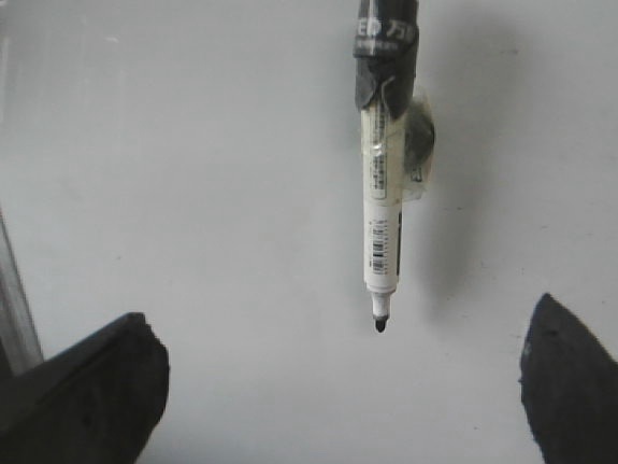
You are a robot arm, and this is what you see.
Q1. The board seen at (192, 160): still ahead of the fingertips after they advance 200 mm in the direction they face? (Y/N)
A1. N.

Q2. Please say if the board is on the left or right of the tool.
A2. Left.

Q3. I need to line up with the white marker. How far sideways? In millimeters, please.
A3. Right 16 mm.

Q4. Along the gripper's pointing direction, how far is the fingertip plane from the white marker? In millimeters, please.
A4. 92 mm.

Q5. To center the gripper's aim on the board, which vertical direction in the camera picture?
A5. Up.

